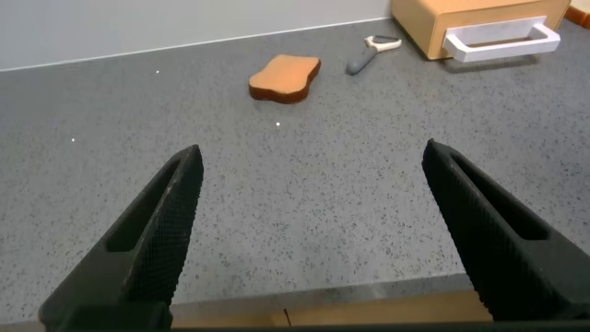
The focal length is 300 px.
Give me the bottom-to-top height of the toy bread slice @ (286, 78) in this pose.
2.2 cm

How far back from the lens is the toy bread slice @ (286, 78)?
46.5 cm

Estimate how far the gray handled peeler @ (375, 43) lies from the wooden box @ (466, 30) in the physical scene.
14.3 cm

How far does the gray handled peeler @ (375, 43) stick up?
1.8 cm

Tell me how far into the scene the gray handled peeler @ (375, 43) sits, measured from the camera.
53.5 cm

